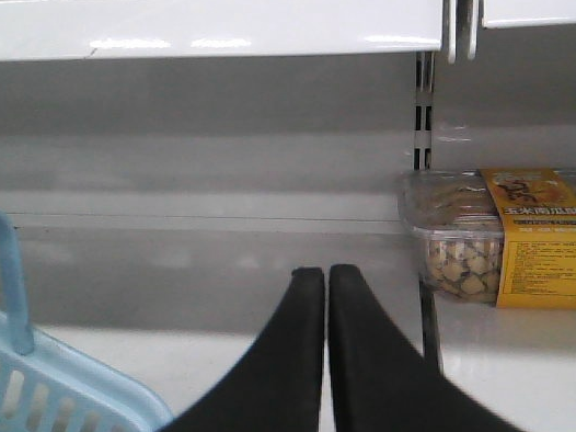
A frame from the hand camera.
(1) What planar nudge makes the fingers point straight at the light blue basket? Use a full sentence.
Solution: Getting the TCP in line with the light blue basket takes 14.9 cm to the left and 14.2 cm down.
(2) Does the end effector need a leftward or rightward shift to align with the yellow label at (549, 227)? Use a full sentence.
Solution: Compared with the jaws, the yellow label at (549, 227) is off to the right.
(3) Looking at this photo, what's the depth of the yellow label at (549, 227)? Use a full sentence.
Solution: The yellow label at (549, 227) sits 45.9 cm from the camera.
(4) Is the light blue basket beyond where the jaws end up after a 7 cm advance along their pointing direction?
Solution: Yep
